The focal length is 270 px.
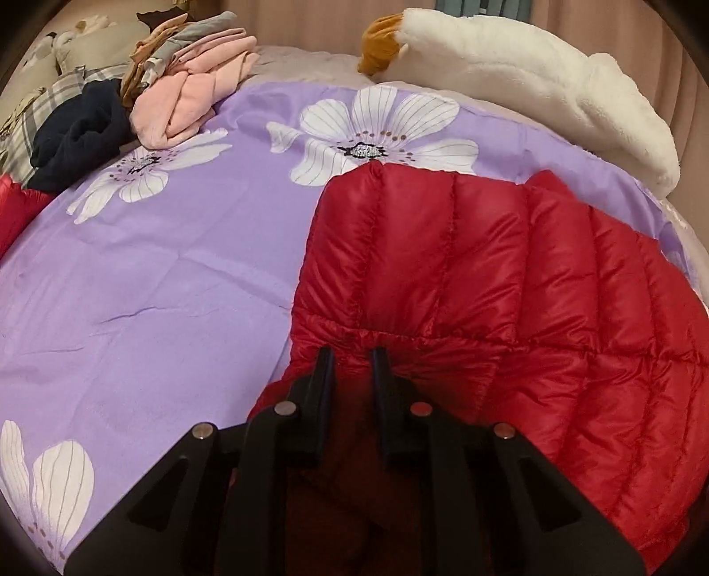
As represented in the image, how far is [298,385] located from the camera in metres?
0.093

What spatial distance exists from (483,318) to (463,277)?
0.022 meters

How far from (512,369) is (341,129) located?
0.361m

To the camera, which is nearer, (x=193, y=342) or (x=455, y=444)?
(x=455, y=444)

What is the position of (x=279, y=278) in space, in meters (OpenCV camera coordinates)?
(-0.049, -0.009, 0.169)

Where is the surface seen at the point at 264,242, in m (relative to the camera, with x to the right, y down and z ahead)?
(-0.067, -0.037, 0.189)

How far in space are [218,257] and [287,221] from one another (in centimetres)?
6.2

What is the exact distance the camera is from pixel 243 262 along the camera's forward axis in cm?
17.5

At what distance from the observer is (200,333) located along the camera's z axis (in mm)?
139

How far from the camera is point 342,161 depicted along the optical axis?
0.247 meters

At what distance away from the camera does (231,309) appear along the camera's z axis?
0.500 feet

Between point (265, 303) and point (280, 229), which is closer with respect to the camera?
point (265, 303)

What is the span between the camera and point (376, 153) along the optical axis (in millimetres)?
312

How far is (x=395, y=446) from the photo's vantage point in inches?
2.62

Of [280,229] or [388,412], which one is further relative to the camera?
[280,229]

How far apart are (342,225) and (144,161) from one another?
0.399 meters

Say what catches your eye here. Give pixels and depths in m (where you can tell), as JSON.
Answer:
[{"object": "white fleece garment", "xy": [532, 89]}, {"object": "purple flowered bed sheet", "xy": [155, 288], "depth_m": 0.152}]

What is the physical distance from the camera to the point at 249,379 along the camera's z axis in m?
0.126
